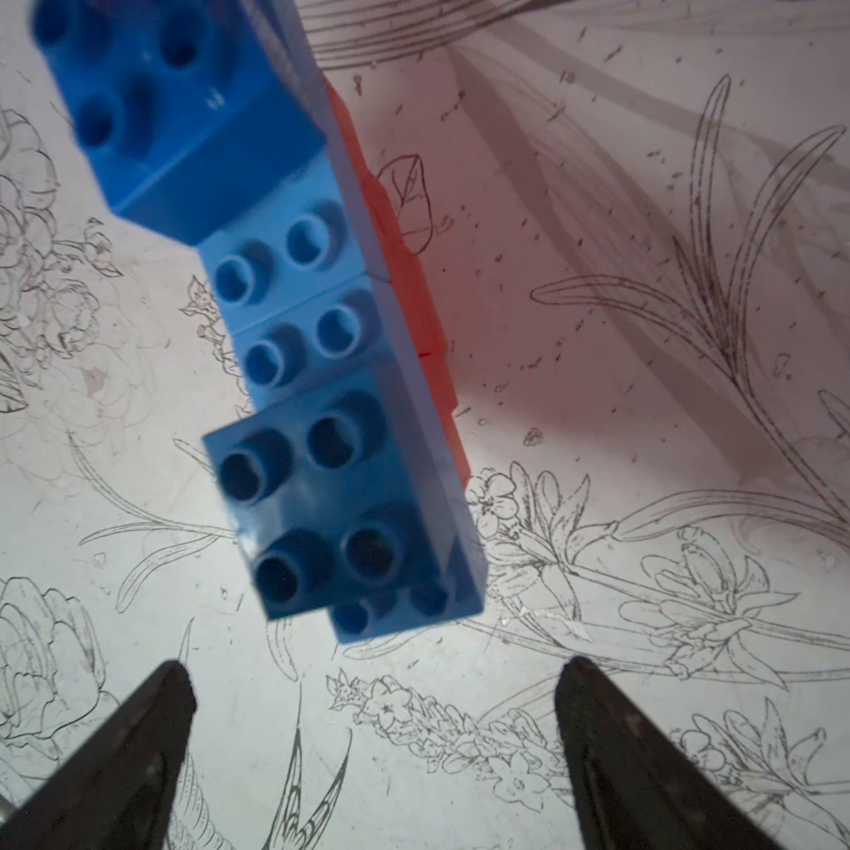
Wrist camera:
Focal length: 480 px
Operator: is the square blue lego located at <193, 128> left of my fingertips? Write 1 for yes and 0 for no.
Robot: 1
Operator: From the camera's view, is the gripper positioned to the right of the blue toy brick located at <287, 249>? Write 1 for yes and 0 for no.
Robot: 1
